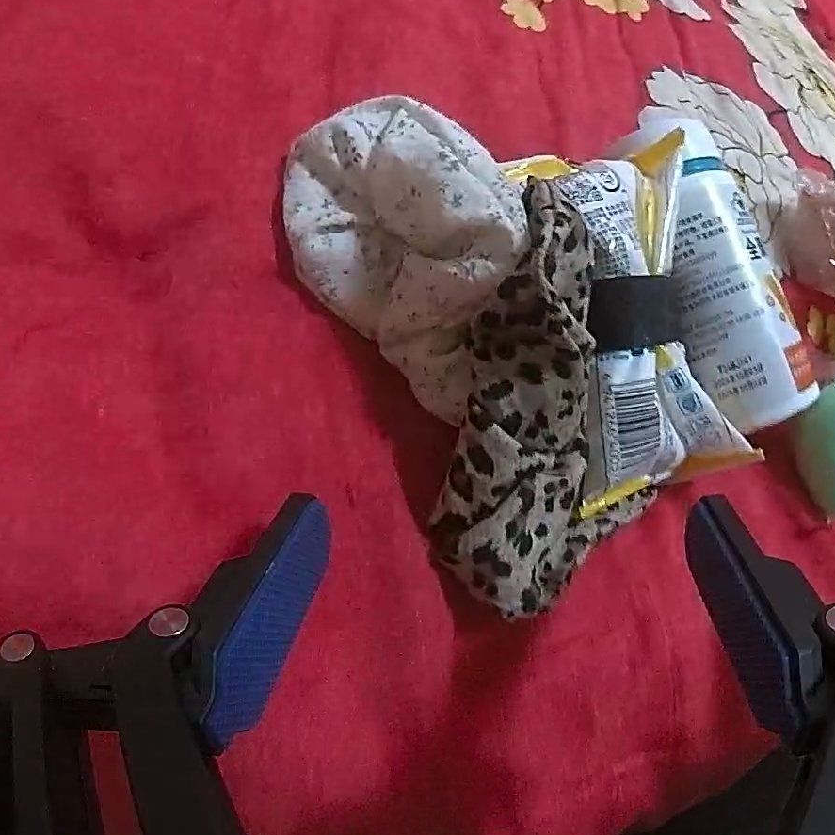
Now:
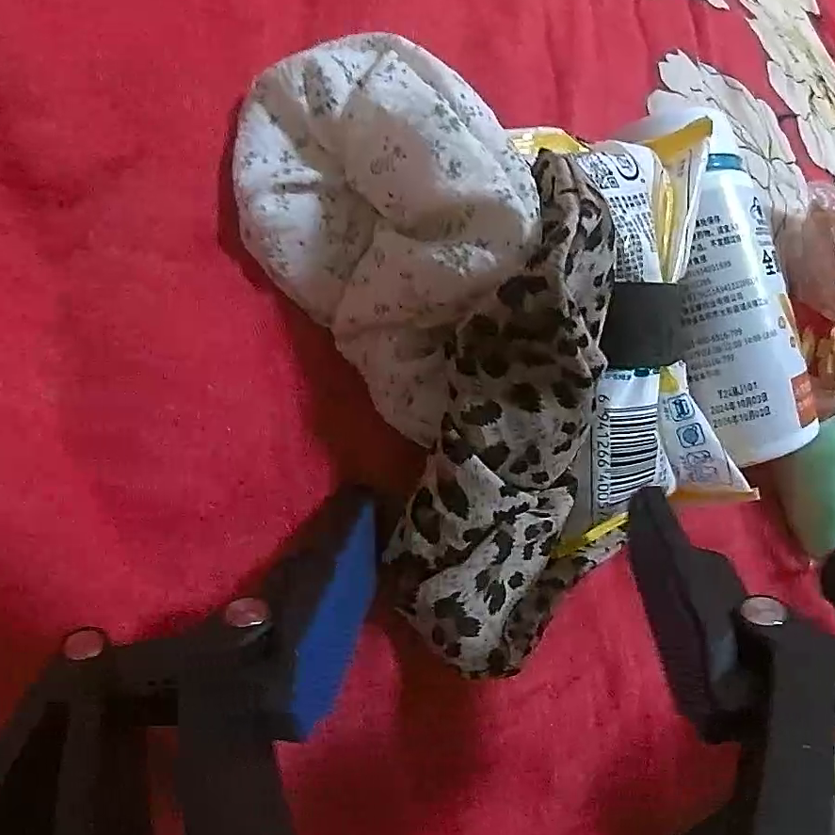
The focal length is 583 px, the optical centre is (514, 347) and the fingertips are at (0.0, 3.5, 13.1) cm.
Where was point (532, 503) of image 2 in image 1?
[548, 463]
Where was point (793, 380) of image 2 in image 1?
[785, 351]
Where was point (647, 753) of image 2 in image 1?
[680, 702]
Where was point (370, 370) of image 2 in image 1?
[409, 368]
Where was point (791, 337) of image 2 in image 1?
[780, 312]
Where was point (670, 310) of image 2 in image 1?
[661, 298]
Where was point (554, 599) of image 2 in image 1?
[581, 552]
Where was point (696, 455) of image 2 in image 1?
[696, 421]
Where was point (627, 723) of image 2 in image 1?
[660, 672]
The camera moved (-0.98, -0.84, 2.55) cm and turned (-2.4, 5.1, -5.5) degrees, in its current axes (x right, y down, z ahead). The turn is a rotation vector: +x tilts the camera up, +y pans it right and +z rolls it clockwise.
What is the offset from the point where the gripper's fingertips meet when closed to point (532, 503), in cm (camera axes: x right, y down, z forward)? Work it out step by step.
In image 1: (548, 463)
Lens distortion: small
Without the rotation = (548, 463) rotated by (2.4, -5.1, 5.5) degrees = (486, 438)
Disparity in y = 438 - 503 = -65 px
Pixels from centre = 438 - 347 = 91 px
Depth = (focal length * move down - pixels from centre * move ahead) / disparity = (583 * (-0.84) - 91 * 2.55) / (-65) = (-489.72 - 232.05) / (-65) = -721.77 / (-65) = 11.1 cm
Right of the camera = (x - centre x) * depth / focal length = (532 - 514) * 11.1 / 583 = 0.3 cm
Down from the camera = (y - centre y) * depth / focal length = (503 - 347) * 11.1 / 583 = 3.0 cm
Offset = (right, down, depth) - fingertips = (0.3, 3.0, 11.1) - (0.0, 3.5, 13.1) = (0.3, -0.5, -2.0) cm
Would the fingertips close on that exact spot? yes
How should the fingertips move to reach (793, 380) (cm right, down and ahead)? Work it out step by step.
In image 1: (785, 351)
Lens distortion: significant, but it mostly cancels in the depth
Without the rotation = (785, 351) rotated by (2.4, -5.1, 5.5) degrees = (724, 349)
Disparity in x = 724 - 793 = -69 px
Pixels from centre = 724 - 514 = 210 px
Depth = (focal length * move right - pixels from centre * move ahead) / disparity = (583 * (-0.98) - 210 * 2.55) / (-69) = (-571.34 - 535.5) / (-69) = -1106.84 / (-69) = 16.0 cm
Right of the camera ≈ 8.3 cm
Down from the camera ≈ 1.0 cm
Offset = (right, down, depth) - fingertips = (8.3, 1.0, 16.0) - (0.0, 3.5, 13.1) = (8.3, -2.5, 2.9) cm
Would the fingertips close on that exact spot? no
